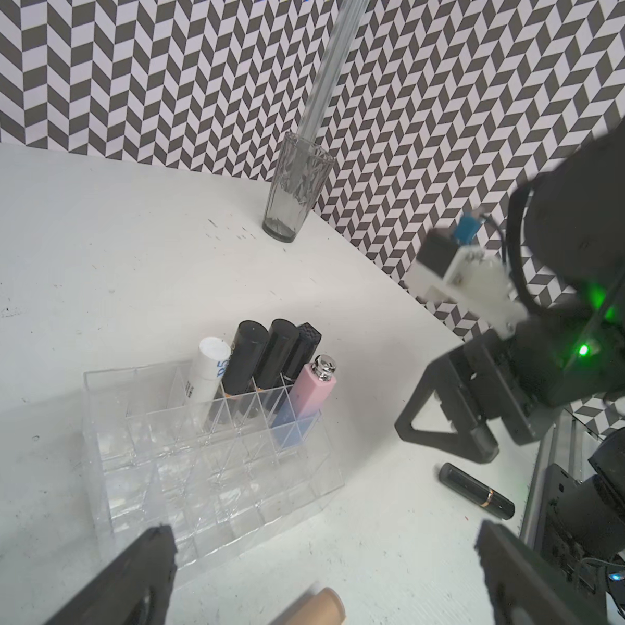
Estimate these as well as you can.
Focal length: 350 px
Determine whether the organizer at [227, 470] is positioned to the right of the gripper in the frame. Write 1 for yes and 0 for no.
0

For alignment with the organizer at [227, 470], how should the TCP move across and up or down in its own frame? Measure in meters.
Left: 0.064 meters, down: 0.117 meters.

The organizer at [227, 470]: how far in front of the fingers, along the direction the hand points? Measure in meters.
About 0.131 meters.

